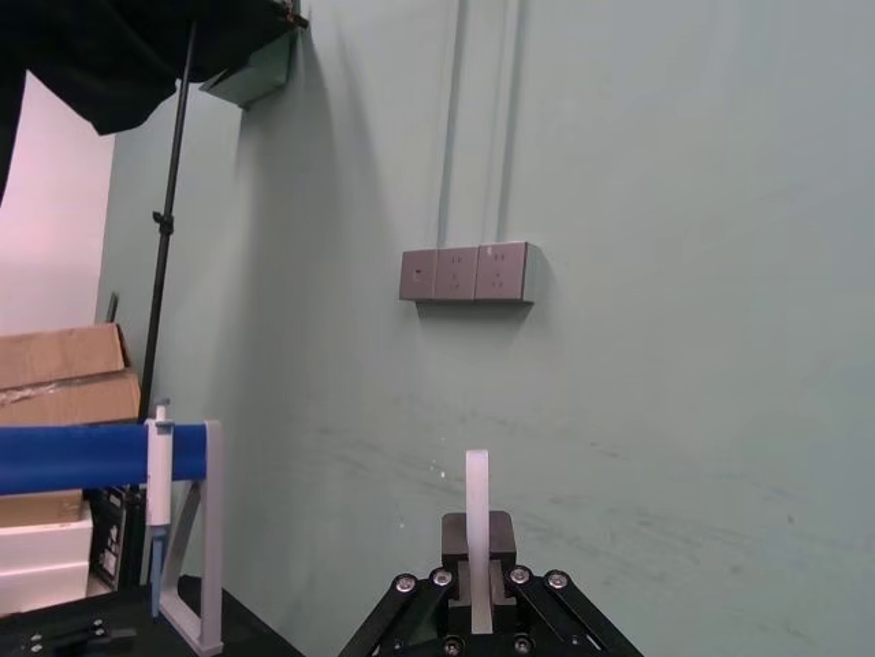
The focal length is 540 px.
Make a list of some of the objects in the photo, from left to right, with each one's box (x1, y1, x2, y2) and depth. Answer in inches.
black cloth: [0, 0, 288, 201], 43.2 in
blue roll: [0, 424, 206, 495], 21.9 in
cardboard box: [0, 490, 82, 537], 59.4 in
white box: [0, 504, 93, 575], 58.3 in
white box: [0, 561, 89, 616], 56.3 in
cardboard box: [0, 324, 127, 390], 61.3 in
cardboard box: [0, 371, 139, 426], 65.3 in
white plastic frame: [160, 422, 224, 657], 25.6 in
pink wall socket: [399, 249, 438, 301], 36.5 in
pink wall socket: [435, 246, 479, 301], 34.1 in
pink wall socket: [476, 242, 537, 302], 31.5 in

